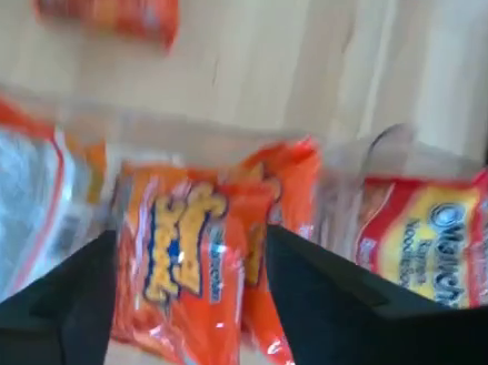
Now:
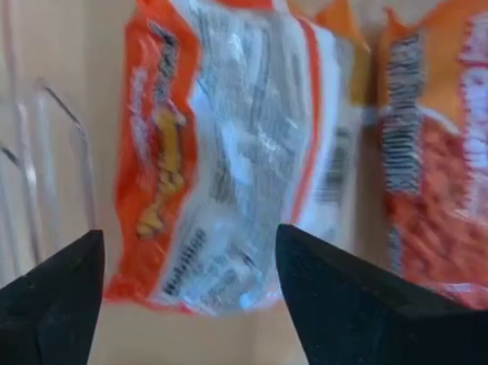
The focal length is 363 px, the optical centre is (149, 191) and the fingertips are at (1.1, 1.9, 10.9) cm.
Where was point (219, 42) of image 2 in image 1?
out of view
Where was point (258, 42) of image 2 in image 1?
[24, 161]
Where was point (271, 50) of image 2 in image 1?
[32, 166]
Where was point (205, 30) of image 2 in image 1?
out of view
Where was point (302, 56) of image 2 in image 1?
[52, 172]
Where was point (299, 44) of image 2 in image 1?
[49, 168]
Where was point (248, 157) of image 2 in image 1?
[4, 224]
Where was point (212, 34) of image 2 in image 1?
out of view
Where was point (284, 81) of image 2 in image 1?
[34, 184]
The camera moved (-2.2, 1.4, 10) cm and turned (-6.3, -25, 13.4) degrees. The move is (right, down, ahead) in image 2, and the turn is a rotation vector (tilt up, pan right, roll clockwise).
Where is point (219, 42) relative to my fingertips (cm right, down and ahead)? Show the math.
Match in image 1: out of view, so can't triangulate
Depth by eye: about 12.3 cm
Right of the camera = (x - centre x) * depth / focal length = (219 - 149) * 12.3 / 363 = 2.4 cm
Down from the camera = (y - centre y) * depth / focal length = (42 - 191) * 12.3 / 363 = -5.0 cm
From the fingertips = (right, down, depth) - fingertips = (2.4, -5.0, 12.3) - (1.1, 1.9, 10.9) = (1.3, -6.9, 1.4) cm
Between the fingers? no
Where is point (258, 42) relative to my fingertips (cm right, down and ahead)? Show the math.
Match in image 1: (24, 161)
Lens distortion: small
Without the rotation = (24, 161) rotated by (6.3, 25, -13.4) degrees = (177, 133)
Parallax in y = 133 - 42 = 91 px
Pixels from centre = 133 - 191 = -58 px
Depth = (focal length * move down - pixels from centre * move ahead) / parallax = (363 * 1.4 - (-58) * 10) / 91 = (508.2 - (-580)) / 91 = 1088.2 / 91 = 12.0 cm
Right of the camera = (x - centre x) * depth / focal length = (258 - 149) * 12.0 / 363 = 3.6 cm
Down from the camera = (y - centre y) * depth / focal length = (42 - 191) * 12.0 / 363 = -4.9 cm
From the fingertips = (right, down, depth) - fingertips = (3.6, -4.9, 12.0) - (1.1, 1.9, 10.9) = (2.5, -6.8, 1.1) cm
Between the fingers? no
